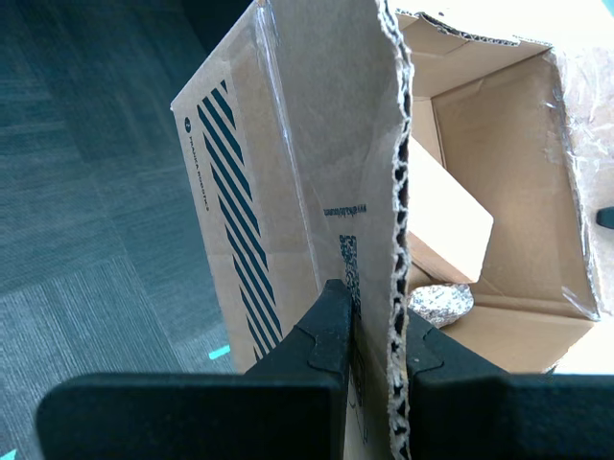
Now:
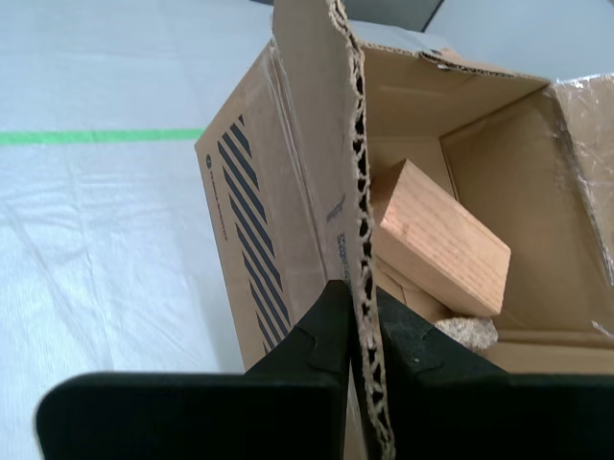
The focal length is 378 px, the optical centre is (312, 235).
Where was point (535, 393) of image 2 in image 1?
on the gripper
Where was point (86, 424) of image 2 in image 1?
on the gripper
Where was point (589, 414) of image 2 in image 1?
on the gripper
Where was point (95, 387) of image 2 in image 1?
on the gripper
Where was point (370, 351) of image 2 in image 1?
on the gripper
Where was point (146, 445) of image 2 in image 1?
on the gripper
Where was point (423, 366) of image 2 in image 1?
on the gripper
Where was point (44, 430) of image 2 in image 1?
on the gripper
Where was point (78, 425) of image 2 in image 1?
on the gripper
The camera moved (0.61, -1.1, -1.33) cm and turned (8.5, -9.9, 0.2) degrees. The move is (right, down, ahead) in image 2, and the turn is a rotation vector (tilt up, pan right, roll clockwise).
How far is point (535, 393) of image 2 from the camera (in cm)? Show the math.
Same point in image 1: it moves with the camera, so can't triangulate
Depth: about 3.4 cm
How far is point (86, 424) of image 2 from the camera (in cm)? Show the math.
Same point in image 1: it moves with the camera, so can't triangulate
Depth: about 3.4 cm
